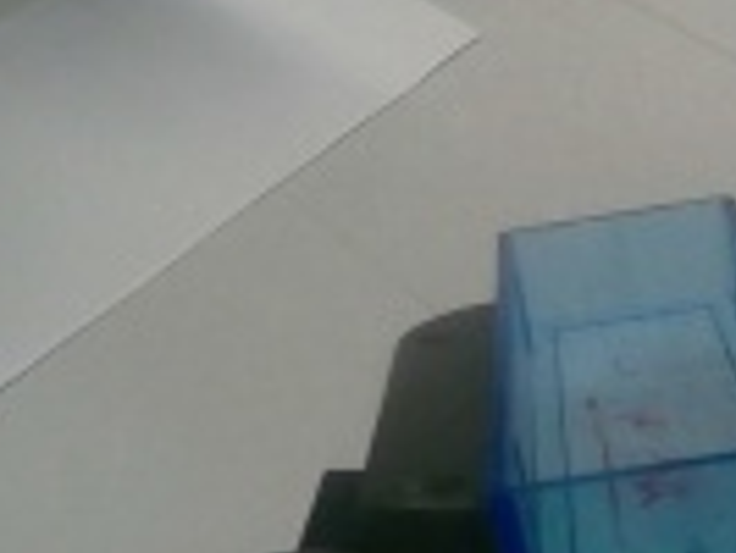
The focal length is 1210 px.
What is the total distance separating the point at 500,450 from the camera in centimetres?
8.1

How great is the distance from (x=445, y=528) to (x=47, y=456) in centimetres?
17.3

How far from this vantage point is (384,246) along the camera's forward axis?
0.820 ft

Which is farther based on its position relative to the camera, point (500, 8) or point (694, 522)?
point (500, 8)

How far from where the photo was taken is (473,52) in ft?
0.92

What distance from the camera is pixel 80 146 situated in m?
0.29

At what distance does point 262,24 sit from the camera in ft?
1.00

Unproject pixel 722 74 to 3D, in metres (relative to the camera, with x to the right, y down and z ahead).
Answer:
(0.078, -0.044, 0.259)

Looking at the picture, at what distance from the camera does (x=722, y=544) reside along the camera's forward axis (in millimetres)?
74

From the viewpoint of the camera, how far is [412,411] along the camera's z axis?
0.09 m

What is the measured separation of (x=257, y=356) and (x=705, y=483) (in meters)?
0.17

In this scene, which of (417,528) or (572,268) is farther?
(572,268)

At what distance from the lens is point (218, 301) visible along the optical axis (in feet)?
0.82

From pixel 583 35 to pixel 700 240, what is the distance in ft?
0.52

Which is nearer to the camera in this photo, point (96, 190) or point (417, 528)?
point (417, 528)

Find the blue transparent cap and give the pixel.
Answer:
(688,417)

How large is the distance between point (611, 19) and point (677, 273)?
16.5 cm

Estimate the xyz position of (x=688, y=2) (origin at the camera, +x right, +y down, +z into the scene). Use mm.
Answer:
(75, -64, 275)
